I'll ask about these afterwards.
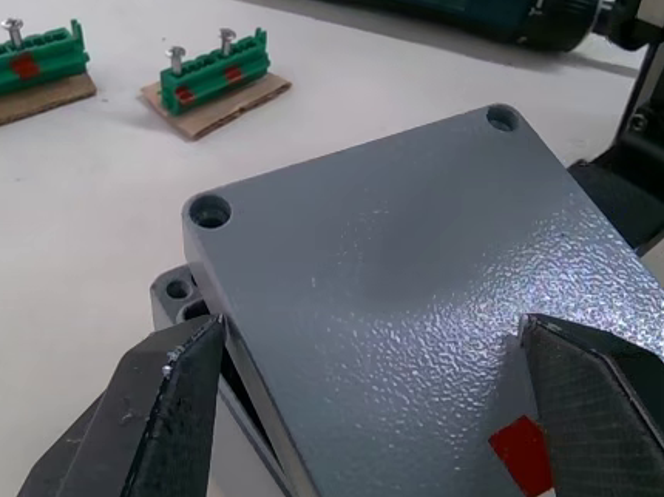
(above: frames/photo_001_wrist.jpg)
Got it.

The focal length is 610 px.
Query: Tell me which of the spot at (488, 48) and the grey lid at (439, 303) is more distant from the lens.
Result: Of the spot at (488, 48) and the grey lid at (439, 303), the more remote from the camera is the spot at (488, 48).
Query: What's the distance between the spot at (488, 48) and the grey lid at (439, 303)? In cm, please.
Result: The vector from the spot at (488, 48) to the grey lid at (439, 303) has a length of 22.0 centimeters.
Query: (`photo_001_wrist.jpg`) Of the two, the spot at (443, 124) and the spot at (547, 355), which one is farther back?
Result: Of the spot at (443, 124) and the spot at (547, 355), the more remote from the camera is the spot at (443, 124).
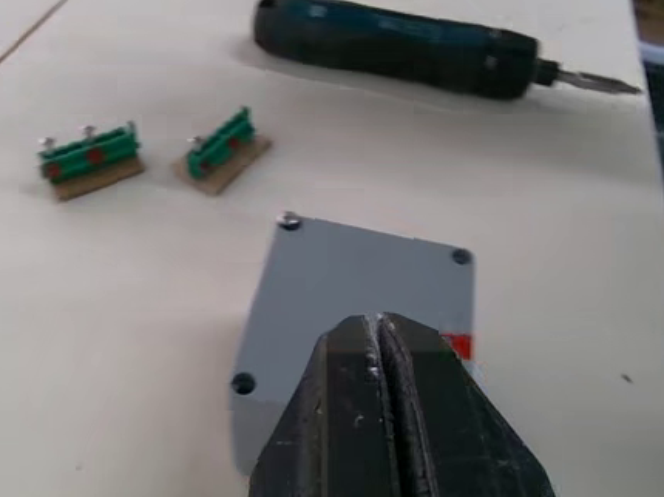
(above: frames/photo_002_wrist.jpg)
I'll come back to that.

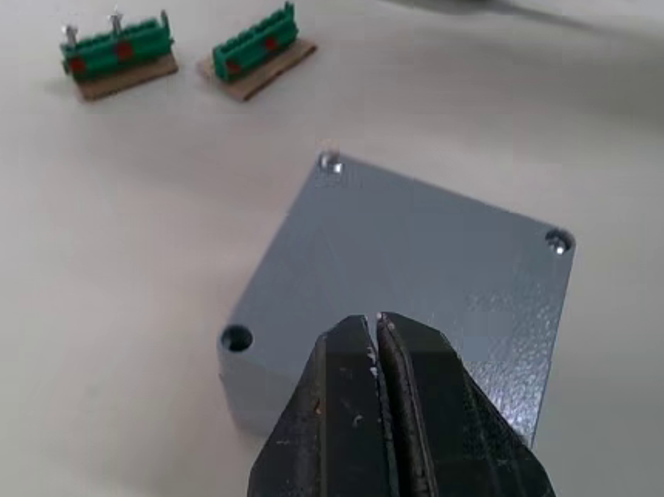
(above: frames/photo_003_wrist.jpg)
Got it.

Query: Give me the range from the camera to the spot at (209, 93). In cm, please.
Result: Relative to the camera, the spot at (209, 93) sits at a depth of 27.4 centimeters.
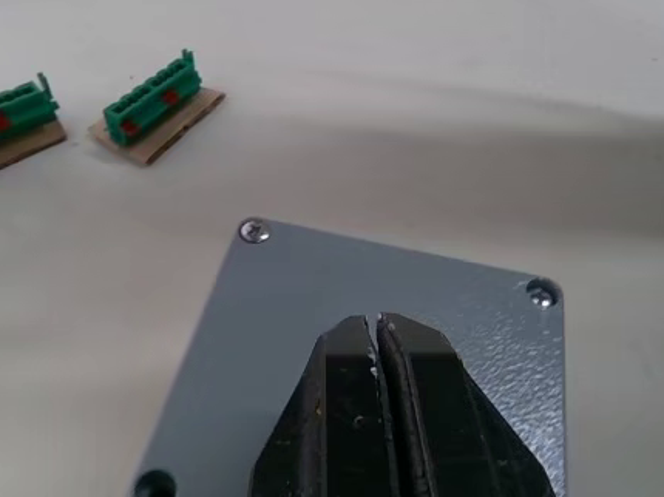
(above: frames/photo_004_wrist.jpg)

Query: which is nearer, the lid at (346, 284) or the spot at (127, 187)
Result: Between the lid at (346, 284) and the spot at (127, 187), the one closer to the camera is the lid at (346, 284).
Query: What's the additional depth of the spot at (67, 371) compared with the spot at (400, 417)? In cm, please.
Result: Depth-wise, the spot at (67, 371) exceeds the spot at (400, 417) by 10.7 centimeters.
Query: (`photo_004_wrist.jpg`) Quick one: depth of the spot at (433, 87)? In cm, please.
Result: Seen from the camera, the spot at (433, 87) lies at a depth of 28.3 centimeters.
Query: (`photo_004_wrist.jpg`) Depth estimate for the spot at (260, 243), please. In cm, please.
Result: The spot at (260, 243) sits 14.1 centimeters from the camera.
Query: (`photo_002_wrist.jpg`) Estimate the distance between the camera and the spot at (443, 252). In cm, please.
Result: The depth of the spot at (443, 252) is 21.9 centimeters.
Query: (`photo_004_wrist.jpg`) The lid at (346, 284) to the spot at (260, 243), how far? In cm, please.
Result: The segment joining the lid at (346, 284) and the spot at (260, 243) has a length of 2.3 centimeters.
